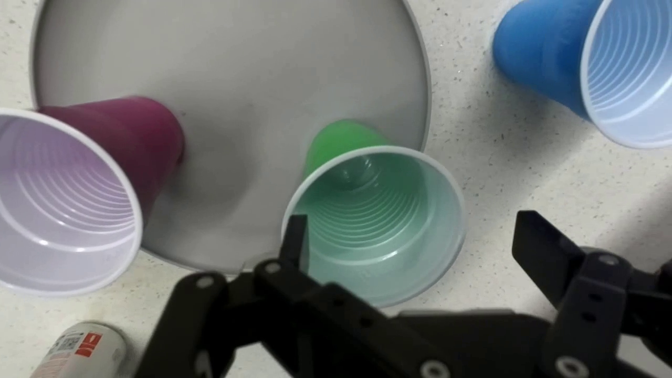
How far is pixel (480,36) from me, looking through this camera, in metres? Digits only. 0.275
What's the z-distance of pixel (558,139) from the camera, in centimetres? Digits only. 31.3
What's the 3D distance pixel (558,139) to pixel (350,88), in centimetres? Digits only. 17.8
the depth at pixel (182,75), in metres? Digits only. 0.262
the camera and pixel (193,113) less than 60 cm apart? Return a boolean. True
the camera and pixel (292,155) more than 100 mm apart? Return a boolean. True
